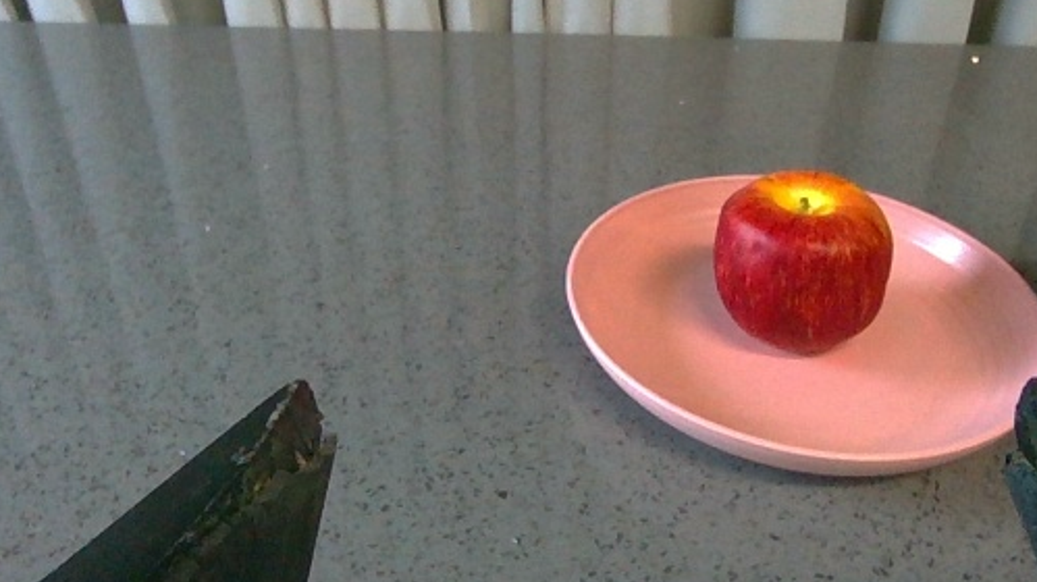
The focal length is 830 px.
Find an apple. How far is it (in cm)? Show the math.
Pixel: (803, 256)
Endpoints: (803, 171), (803, 354)
Size in pixels = 354 - 171 = 183 px
Physical size: about 7.4 cm
Depth = focal length * physical size / size in pixels = 830 * 7.4 / 183 = 33.6 cm
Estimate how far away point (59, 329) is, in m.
0.36
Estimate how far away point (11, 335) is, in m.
0.35
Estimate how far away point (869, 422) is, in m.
0.31
